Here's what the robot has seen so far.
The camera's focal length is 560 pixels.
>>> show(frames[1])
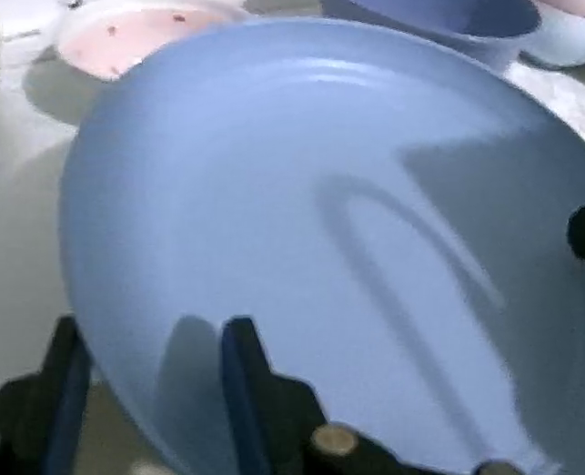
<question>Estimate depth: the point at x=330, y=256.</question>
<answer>168 mm.</answer>
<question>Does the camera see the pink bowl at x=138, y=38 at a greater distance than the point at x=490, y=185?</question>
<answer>Yep.</answer>
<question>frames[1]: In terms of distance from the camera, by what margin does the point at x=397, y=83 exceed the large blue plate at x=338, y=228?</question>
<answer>39 mm.</answer>
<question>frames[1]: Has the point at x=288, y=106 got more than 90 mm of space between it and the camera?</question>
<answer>Yep.</answer>
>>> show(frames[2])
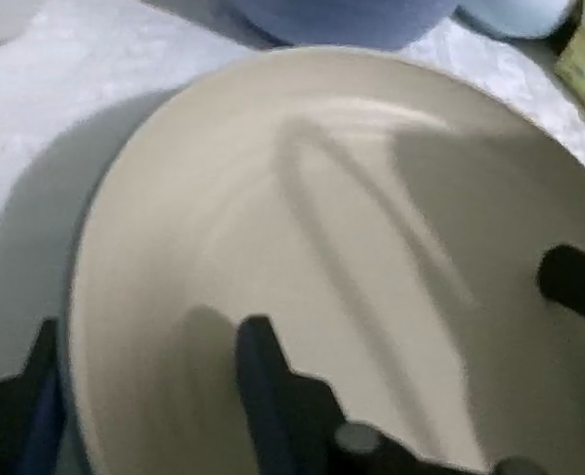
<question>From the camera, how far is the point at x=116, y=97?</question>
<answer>207 mm.</answer>
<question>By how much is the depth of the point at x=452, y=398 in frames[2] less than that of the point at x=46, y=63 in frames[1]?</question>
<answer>202 mm.</answer>
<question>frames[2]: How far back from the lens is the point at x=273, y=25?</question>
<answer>246 mm.</answer>
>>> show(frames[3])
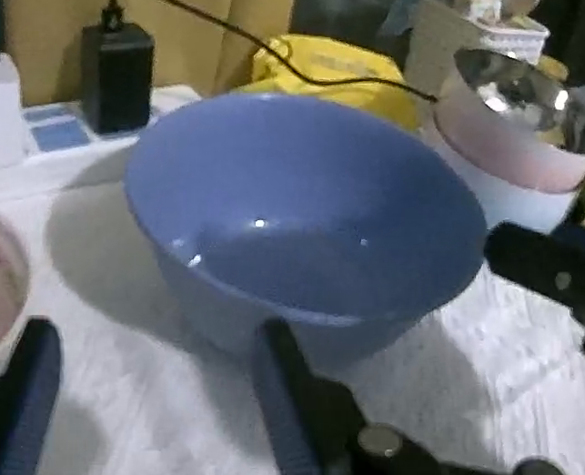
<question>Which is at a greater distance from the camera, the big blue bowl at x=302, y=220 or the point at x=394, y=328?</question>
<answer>The big blue bowl at x=302, y=220.</answer>
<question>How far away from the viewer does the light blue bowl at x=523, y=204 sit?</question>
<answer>329 mm.</answer>
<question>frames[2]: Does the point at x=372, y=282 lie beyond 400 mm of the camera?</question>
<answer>Nope.</answer>
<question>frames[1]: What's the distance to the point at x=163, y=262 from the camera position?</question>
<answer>142 mm.</answer>
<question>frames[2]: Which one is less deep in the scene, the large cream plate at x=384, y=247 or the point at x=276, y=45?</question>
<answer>The large cream plate at x=384, y=247.</answer>
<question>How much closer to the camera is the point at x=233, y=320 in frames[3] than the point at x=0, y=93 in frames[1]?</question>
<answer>114 mm.</answer>
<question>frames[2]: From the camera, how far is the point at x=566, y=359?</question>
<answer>173 mm.</answer>
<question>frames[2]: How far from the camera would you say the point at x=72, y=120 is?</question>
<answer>191 mm.</answer>
